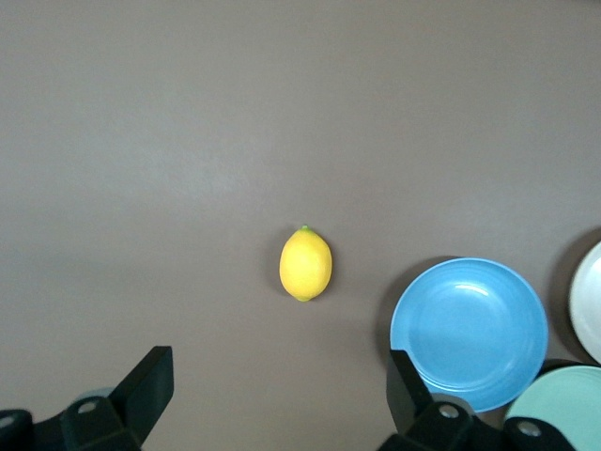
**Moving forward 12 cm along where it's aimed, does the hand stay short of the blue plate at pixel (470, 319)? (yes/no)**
yes

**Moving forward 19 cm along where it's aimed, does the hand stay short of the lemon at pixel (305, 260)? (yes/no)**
yes

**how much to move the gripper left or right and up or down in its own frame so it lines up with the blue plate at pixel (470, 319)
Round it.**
Move 23 cm to the right and 8 cm down.

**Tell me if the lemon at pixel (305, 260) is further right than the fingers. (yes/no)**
yes

